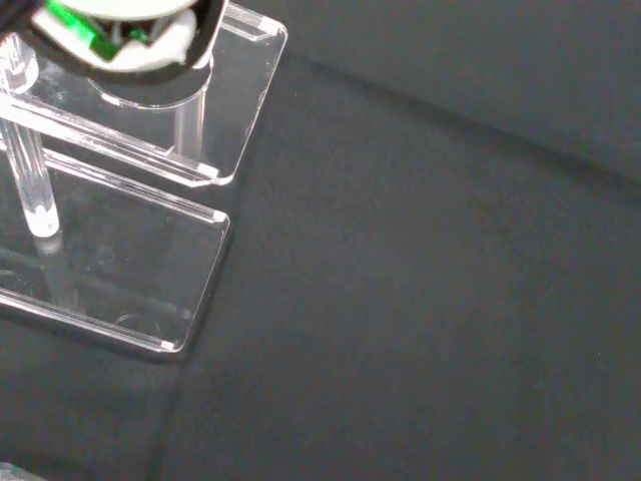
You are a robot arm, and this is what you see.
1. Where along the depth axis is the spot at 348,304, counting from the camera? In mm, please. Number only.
405
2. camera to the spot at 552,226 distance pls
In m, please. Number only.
0.49
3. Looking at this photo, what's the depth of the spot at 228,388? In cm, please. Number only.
36
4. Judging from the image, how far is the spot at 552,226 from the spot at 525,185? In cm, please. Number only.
4
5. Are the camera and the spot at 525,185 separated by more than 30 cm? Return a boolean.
true
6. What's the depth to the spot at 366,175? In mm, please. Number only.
453
